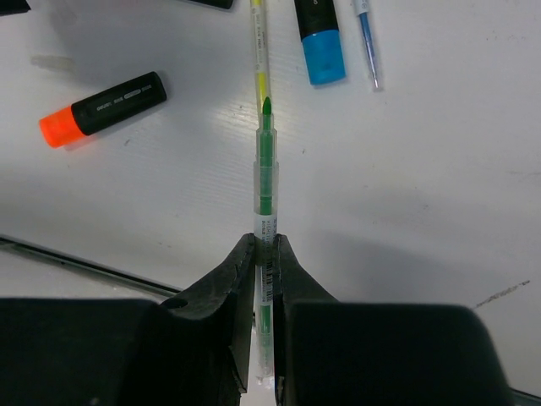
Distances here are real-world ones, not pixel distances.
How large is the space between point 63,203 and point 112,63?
12.6 cm

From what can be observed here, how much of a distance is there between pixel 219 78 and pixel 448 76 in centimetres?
16.9

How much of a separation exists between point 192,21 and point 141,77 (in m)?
0.058

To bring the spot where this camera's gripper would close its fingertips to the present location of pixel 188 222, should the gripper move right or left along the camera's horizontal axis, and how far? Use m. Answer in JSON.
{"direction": "left", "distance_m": 0.067}

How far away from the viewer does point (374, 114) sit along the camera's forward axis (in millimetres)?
244

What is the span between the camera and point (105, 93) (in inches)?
10.09

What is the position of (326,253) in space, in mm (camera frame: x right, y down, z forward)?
(38, 41, 261)

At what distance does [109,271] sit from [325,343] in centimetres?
30.2

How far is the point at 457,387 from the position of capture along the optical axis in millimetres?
29

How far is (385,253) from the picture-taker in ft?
0.836

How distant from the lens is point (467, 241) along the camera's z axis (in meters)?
0.246

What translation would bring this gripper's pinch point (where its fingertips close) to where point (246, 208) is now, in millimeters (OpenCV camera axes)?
(-19, -13, 116)

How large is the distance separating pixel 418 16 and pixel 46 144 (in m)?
0.313

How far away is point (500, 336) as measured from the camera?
251mm

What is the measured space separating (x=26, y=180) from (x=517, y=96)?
0.397 metres

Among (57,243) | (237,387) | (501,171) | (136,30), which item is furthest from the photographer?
(57,243)

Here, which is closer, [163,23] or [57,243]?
[163,23]

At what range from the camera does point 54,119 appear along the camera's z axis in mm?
260

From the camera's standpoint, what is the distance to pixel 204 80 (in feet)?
0.845

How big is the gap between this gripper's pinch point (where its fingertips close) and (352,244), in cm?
12.6

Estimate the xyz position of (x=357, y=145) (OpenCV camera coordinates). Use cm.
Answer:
(5.9, -4.2, 24.8)

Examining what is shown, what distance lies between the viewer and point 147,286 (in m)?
0.285

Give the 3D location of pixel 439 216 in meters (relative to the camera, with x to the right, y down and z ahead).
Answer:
(0.120, 0.012, 0.246)

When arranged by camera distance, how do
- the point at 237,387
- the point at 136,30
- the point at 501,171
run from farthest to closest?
1. the point at 136,30
2. the point at 501,171
3. the point at 237,387

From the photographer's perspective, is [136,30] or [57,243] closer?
[136,30]

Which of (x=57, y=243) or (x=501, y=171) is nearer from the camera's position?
(x=501, y=171)

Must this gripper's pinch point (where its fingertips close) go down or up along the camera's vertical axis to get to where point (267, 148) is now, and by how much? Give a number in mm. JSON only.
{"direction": "up", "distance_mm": 39}
